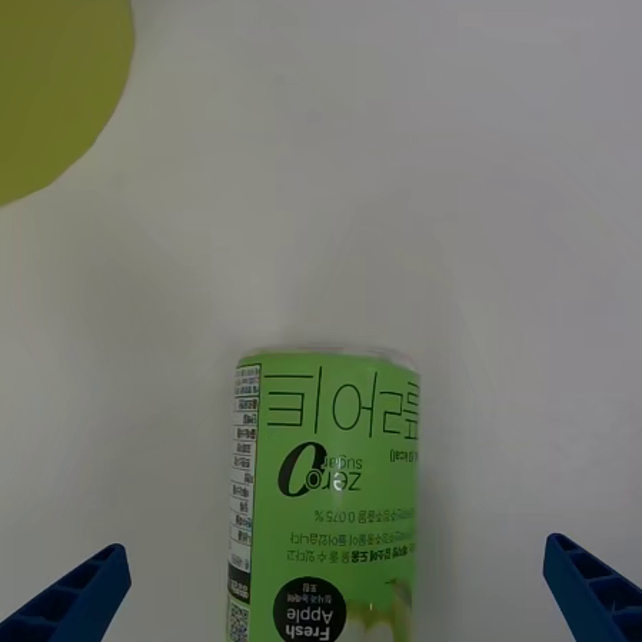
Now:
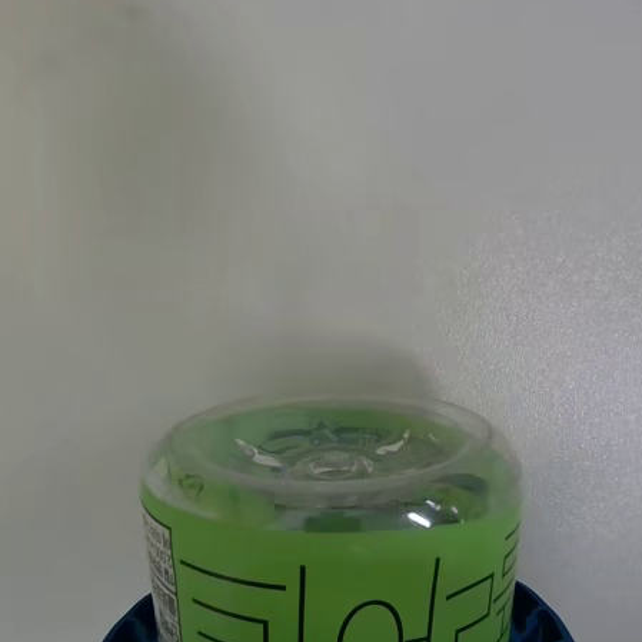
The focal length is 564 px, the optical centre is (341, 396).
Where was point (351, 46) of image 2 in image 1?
[336, 157]
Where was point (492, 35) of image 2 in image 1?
[409, 155]
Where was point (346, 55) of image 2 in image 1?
[333, 161]
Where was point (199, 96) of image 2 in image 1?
[252, 178]
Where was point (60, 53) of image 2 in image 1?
[174, 154]
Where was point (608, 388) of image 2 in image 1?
[480, 336]
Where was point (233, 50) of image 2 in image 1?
[272, 157]
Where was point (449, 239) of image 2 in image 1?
[389, 255]
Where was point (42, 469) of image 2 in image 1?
[129, 392]
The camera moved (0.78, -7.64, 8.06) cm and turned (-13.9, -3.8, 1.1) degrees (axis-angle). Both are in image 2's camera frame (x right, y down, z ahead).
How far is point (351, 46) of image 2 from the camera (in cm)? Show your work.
In image 1: (336, 157)
Lens distortion: small
Corrected for the turn = (336, 157) rotated by (13.9, 3.8, -1.1) degrees = (369, -28)
Disparity in y = -28 - 46 = -74 px
Pixels from centre = -28 - 396 = -424 px
Depth = (focal length * move down - pixels from centre * move ahead) / disparity = (564 * (-7.64) - (-424) * 8.06) / (-74) = (-4308.96 - (-3417.44)) / (-74) = -891.52 / (-74) = 12.0 cm
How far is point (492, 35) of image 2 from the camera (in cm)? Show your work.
In image 1: (409, 155)
Lens distortion: small
Corrected for the turn = (409, 155) rotated by (13.9, 3.8, -1.1) degrees = (454, -36)
Disparity in y = -36 - 35 = -71 px
Pixels from centre = -36 - 396 = -432 px
Depth = (focal length * move down - pixels from centre * move ahead) / disparity = (564 * (-7.64) - (-432) * 8.06) / (-71) = (-4308.96 - (-3481.92)) / (-71) = -827.04 / (-71) = 11.6 cm
